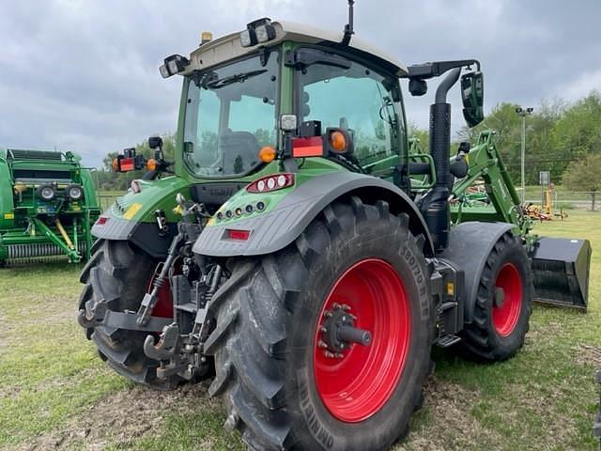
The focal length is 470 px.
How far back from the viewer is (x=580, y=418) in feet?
9.47

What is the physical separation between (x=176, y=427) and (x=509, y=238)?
2.97 m

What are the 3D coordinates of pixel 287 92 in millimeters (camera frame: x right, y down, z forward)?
(-75, -786, 2764)

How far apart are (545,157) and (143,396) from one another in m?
56.5

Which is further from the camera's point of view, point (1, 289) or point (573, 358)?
point (1, 289)

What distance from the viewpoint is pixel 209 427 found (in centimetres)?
281

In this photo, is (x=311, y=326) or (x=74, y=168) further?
(x=74, y=168)

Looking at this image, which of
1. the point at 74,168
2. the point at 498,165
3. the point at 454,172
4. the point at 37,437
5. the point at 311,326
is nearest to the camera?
the point at 311,326

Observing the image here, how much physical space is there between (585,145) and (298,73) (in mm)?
56879

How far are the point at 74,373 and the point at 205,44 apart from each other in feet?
8.98

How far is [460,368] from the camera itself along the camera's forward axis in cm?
366

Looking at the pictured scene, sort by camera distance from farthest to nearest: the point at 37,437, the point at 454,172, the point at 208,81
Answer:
the point at 454,172
the point at 208,81
the point at 37,437

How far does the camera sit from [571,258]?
4.93 meters

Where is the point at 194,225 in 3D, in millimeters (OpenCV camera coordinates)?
(-662, -3, 2930)

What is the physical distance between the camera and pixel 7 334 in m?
4.85

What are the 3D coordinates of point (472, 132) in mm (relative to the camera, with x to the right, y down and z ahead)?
(13739, -7450, 37250)

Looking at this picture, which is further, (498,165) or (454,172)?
(498,165)

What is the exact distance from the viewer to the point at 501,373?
3.57m

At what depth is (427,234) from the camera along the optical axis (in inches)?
121

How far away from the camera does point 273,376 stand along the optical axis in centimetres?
207

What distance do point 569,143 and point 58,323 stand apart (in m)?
56.7

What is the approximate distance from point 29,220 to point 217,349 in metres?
7.69

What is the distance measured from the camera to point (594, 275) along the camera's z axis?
728 cm
